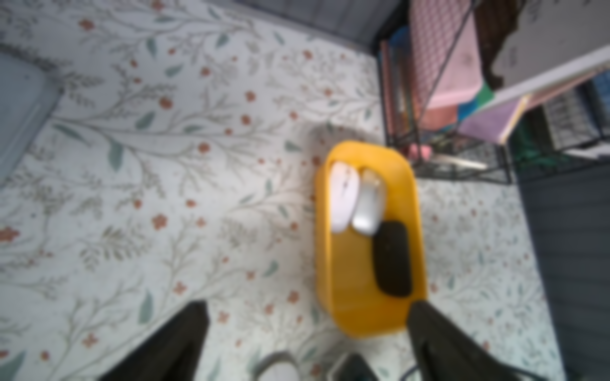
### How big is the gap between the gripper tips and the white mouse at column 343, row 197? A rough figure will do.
0.24 meters.

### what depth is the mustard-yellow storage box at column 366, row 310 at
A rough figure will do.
Looks like 0.32 meters.

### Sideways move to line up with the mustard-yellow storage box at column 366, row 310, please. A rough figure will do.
About 0.09 meters to the right.

